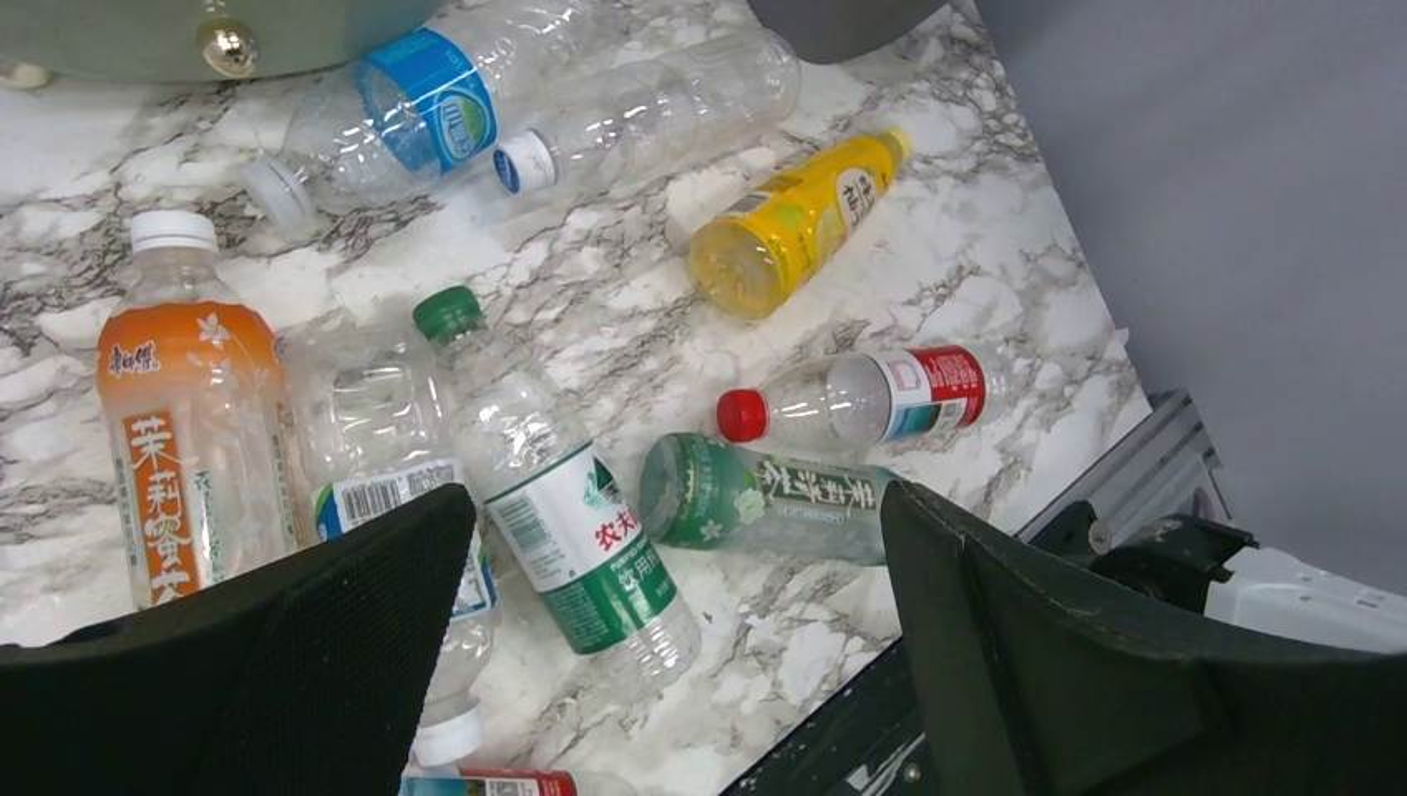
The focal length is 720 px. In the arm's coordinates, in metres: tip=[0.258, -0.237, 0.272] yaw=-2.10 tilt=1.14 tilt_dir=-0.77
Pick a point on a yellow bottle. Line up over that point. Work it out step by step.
Yellow bottle: at (759, 249)
Where the gripper would land: (457, 535)
Gap right in the picture ~ 0.145 m
Gap up in the picture ~ 0.162 m
Picture right, in the arm's axes = (cos(yaw), sin(yaw)) = (cos(-2.10), sin(-2.10)) = (-0.505, -0.863)
Picture up, in the arm's axes = (-sin(yaw), cos(yaw)) = (0.863, -0.505)
Move = gap right * picture right + gap up * picture up = 0.145 * (-0.505, -0.863) + 0.162 * (0.863, -0.505) = (0.067, -0.207) m
Target = tip + move = (0.258, -0.237) + (0.067, -0.207) = (0.325, -0.444) m
Length of the move = sqrt(0.067**2 + (-0.207)**2) = 0.218 m
Lined up to begin with (within 0.02 m)? 0.218 >= 0.02, so no
